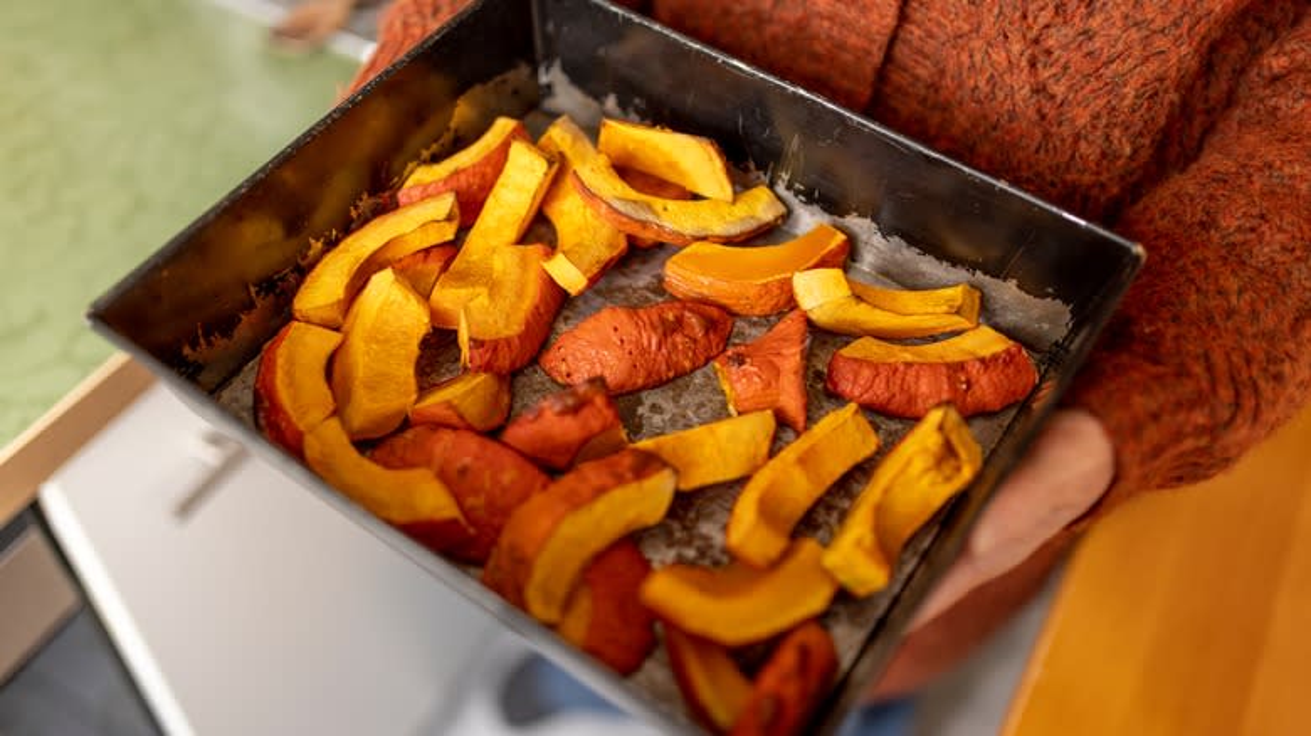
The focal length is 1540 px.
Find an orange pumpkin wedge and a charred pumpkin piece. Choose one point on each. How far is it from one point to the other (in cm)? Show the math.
Orange pumpkin wedge: at (674, 212), depth: about 62.2 cm
Charred pumpkin piece: at (933, 373), depth: about 58.0 cm
Gap across the image: about 11.7 cm
Depth gap = 62.2 - 58.0 = 4.2 cm
Straight-line distance = sqrt(gap across the image^2 + depth gap^2) = sqrt(11.7^2 + 4.2^2) = 12.4 cm
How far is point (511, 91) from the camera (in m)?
0.678
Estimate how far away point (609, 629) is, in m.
0.526
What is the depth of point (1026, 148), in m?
0.611
